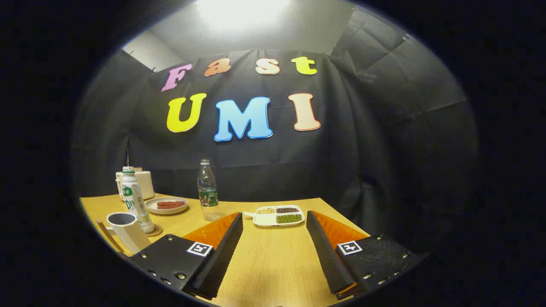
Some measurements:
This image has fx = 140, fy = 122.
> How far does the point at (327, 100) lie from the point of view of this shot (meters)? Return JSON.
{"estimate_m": 0.708}
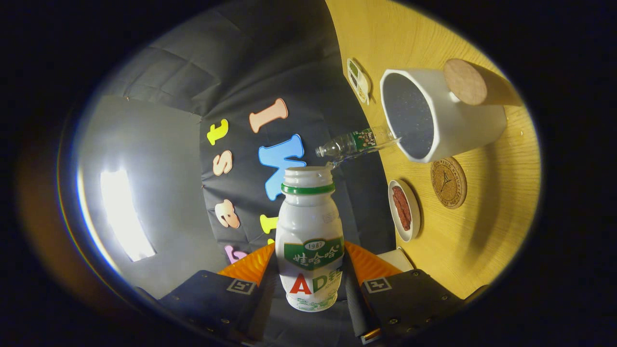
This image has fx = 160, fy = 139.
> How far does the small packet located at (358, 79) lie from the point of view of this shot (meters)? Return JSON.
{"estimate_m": 0.394}
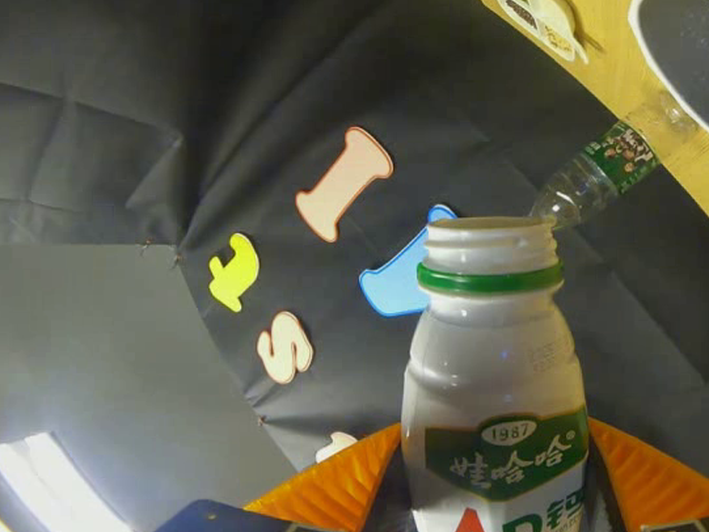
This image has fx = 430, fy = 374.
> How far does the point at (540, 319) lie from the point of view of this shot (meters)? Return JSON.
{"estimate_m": 0.095}
